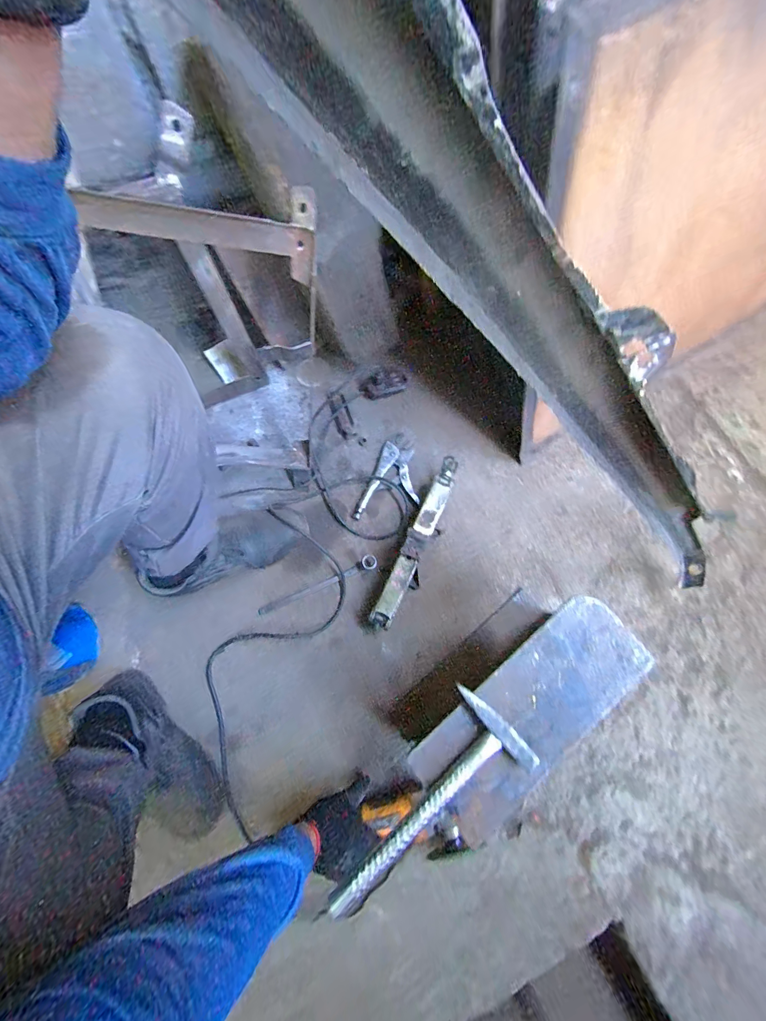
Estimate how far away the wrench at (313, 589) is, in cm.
72.9
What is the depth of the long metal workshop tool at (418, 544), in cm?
71.5
